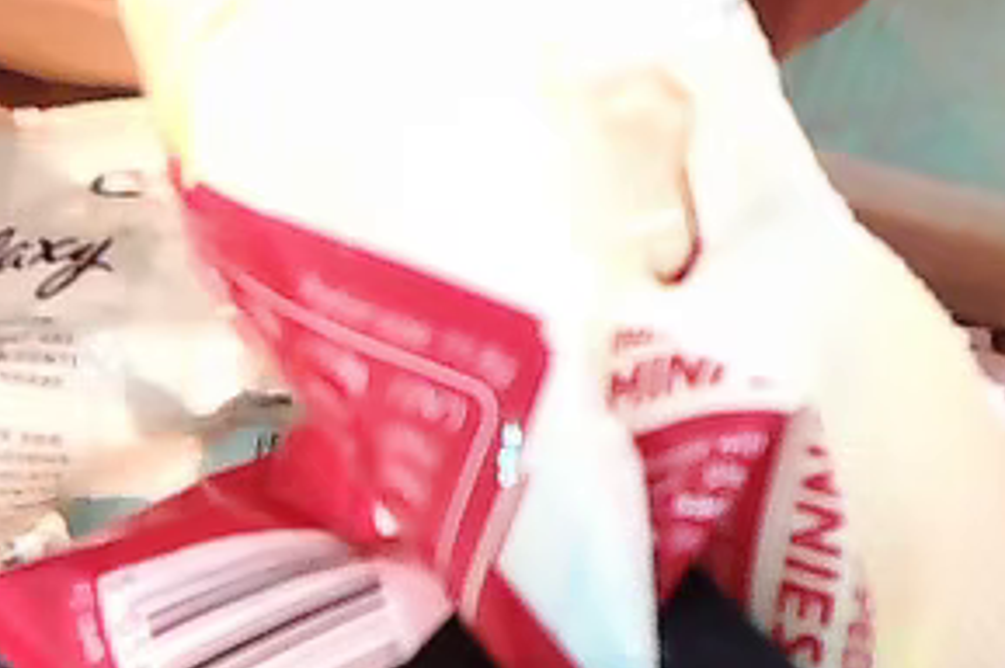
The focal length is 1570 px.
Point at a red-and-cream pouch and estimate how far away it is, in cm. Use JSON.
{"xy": [540, 252], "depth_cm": 10.2}
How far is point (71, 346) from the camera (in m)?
0.21
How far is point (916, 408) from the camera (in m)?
0.12
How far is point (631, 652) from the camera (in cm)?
9.6
